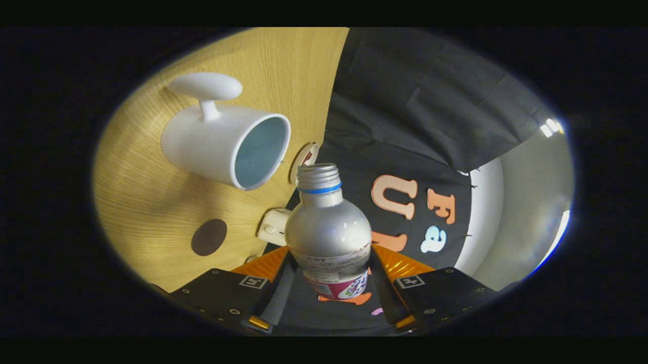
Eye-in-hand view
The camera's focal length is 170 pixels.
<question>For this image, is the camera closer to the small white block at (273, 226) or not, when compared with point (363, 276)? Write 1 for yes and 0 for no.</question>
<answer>0</answer>
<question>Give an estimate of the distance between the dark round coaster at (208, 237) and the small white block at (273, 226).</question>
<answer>25.8 centimetres</answer>
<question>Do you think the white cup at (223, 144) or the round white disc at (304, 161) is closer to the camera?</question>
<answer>the white cup</answer>
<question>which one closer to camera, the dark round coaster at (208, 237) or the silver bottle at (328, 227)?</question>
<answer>the silver bottle</answer>
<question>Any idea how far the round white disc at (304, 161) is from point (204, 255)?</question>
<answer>47.3 centimetres</answer>
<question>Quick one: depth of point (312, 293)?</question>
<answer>72.7 centimetres</answer>
